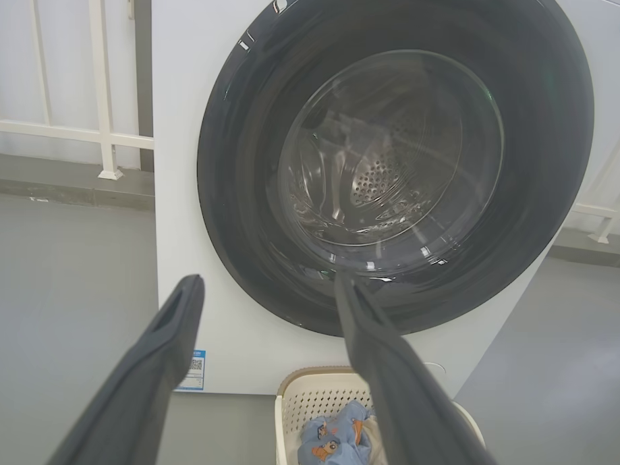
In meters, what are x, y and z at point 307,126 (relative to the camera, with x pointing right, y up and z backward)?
(-0.003, 0.121, -0.380)

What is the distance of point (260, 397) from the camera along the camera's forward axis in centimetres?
59.3

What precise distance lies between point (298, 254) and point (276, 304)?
7.2cm

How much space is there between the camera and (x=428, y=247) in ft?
1.605

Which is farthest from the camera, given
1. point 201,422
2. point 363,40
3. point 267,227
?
point 201,422

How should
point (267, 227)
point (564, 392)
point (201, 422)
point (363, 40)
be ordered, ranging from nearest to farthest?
1. point (363, 40)
2. point (267, 227)
3. point (201, 422)
4. point (564, 392)

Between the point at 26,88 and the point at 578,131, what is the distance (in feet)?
4.032

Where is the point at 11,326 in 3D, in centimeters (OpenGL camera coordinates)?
(-57.8, -18.6, -59.0)

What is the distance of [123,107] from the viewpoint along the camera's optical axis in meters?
0.891

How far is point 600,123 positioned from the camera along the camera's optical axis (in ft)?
1.375

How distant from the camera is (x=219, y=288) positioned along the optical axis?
44.6cm

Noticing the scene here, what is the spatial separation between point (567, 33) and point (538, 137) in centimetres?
10.7

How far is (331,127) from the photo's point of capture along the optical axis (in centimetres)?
39.4

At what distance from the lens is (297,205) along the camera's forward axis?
0.432 metres

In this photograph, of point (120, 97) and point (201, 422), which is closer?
point (201, 422)

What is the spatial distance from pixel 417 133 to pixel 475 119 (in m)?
0.065

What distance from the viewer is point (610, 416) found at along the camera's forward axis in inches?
29.07

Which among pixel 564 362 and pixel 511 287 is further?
pixel 564 362

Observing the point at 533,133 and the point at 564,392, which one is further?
the point at 564,392

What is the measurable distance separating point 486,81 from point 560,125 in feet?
0.323

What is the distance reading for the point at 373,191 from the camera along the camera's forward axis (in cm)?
45.7

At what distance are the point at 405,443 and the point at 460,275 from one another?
0.449m

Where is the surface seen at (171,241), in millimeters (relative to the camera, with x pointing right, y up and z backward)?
(-171, -11, -401)
